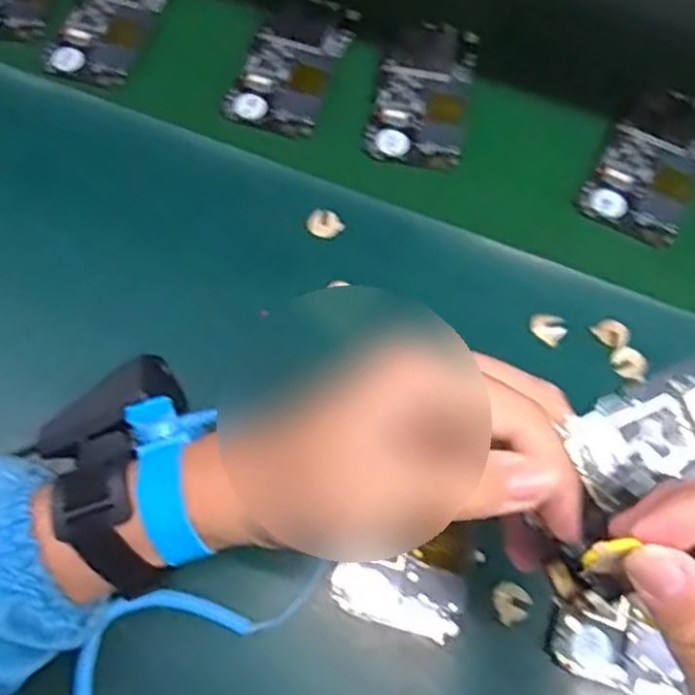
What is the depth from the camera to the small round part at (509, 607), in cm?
38.3
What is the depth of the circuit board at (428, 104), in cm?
51.7
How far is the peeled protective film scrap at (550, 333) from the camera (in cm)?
44.0
